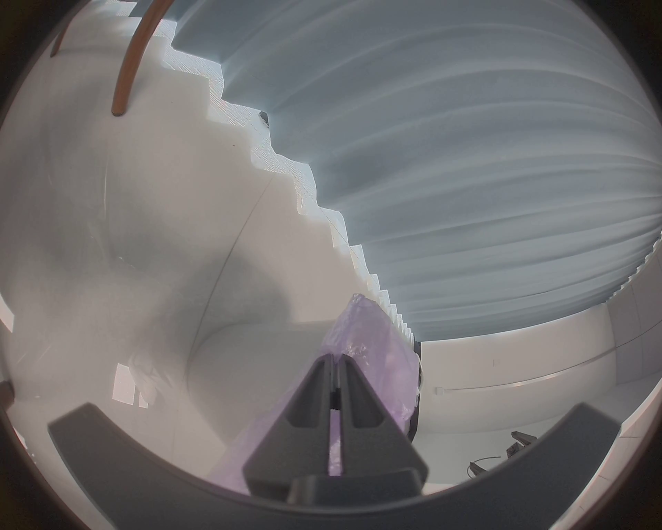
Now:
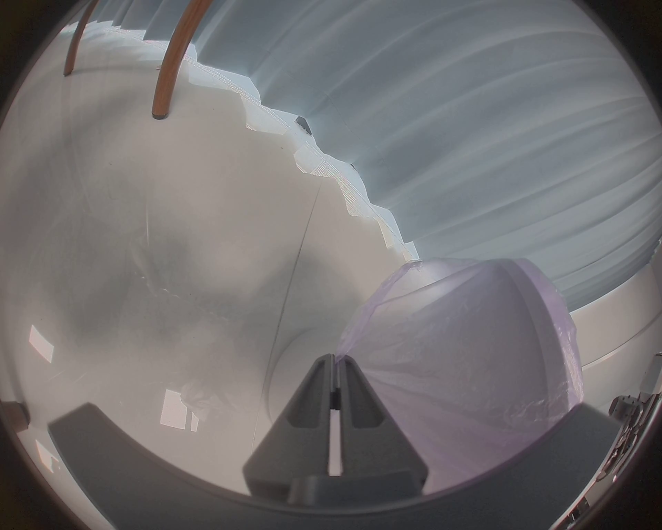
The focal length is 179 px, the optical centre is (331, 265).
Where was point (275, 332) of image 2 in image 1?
[198, 324]
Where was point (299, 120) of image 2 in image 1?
[261, 114]
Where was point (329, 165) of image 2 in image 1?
[284, 163]
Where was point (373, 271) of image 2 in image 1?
[308, 272]
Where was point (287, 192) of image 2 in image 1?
[228, 193]
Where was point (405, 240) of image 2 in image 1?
[352, 243]
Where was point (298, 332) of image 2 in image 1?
[219, 325]
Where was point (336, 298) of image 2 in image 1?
[262, 297]
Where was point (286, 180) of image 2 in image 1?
[230, 180]
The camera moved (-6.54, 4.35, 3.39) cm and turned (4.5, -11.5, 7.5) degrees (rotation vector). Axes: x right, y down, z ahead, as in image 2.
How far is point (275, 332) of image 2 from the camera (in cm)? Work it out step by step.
In image 1: (198, 324)
Lens distortion: too large to triangulate
Depth ≈ 21.2 cm
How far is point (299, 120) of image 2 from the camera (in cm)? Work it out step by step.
In image 1: (261, 114)
Lens distortion: too large to triangulate
Depth ≈ 41.8 cm
